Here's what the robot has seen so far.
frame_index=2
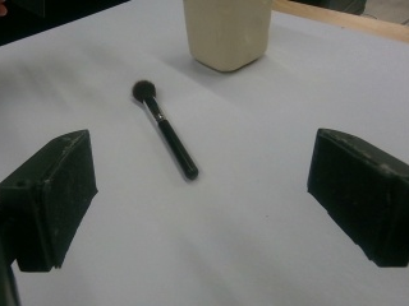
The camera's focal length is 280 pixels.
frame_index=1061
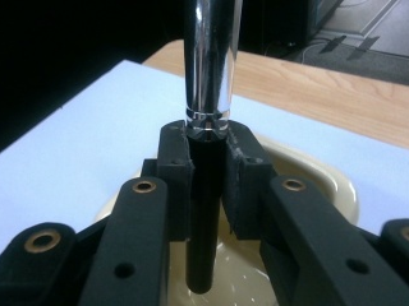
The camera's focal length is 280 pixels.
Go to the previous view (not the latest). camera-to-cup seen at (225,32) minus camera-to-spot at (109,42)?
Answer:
-0.139 m
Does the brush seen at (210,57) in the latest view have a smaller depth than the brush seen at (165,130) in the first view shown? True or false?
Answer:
true
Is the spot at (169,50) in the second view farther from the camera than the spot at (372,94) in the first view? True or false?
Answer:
true
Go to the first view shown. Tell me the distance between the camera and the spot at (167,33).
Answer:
0.443 m
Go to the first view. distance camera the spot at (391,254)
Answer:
0.079 m
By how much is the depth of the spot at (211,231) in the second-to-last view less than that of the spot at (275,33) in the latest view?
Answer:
1.220 m
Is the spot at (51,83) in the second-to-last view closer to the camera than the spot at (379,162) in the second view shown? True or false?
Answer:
false
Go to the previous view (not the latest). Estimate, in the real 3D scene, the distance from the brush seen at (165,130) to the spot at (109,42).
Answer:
0.265 m
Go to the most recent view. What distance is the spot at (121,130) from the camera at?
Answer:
0.318 m
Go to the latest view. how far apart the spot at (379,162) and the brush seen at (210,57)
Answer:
0.198 m
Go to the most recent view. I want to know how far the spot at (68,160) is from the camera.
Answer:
0.306 m
